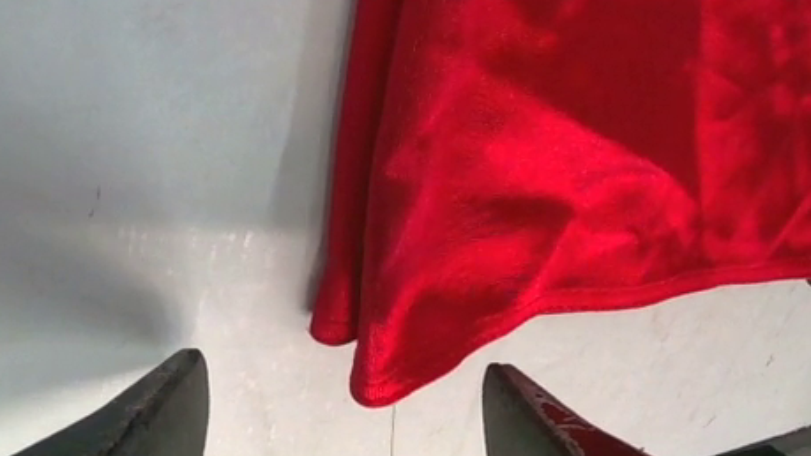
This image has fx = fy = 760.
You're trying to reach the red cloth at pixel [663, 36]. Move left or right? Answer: right
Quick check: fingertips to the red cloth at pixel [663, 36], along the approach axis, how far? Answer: 8.1 cm
